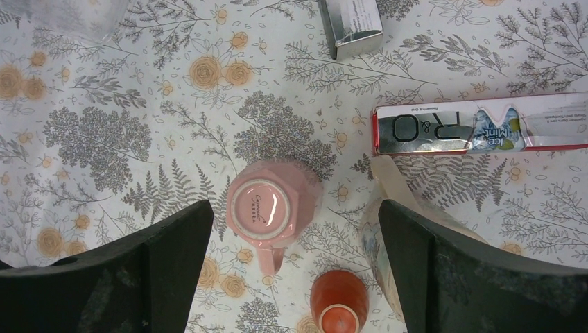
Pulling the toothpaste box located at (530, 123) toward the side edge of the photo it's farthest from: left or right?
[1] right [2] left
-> 2
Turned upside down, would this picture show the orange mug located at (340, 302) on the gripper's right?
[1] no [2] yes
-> 1
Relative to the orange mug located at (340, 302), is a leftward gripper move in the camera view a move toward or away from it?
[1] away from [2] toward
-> 1
